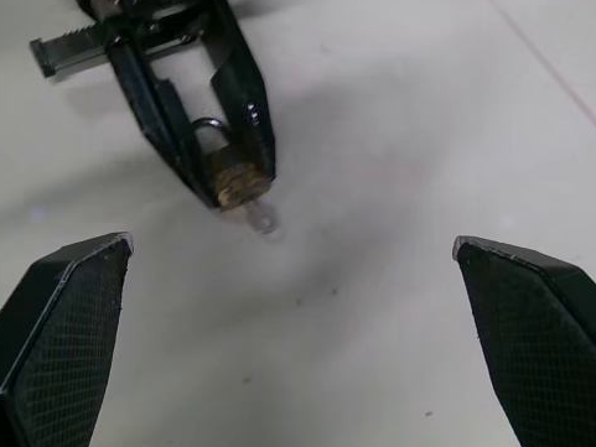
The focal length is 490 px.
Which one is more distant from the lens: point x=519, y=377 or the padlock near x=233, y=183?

the padlock near x=233, y=183

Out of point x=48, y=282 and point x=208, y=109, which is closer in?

point x=48, y=282

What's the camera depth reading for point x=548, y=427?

3.0 inches

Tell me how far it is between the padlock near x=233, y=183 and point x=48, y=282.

5.0 inches

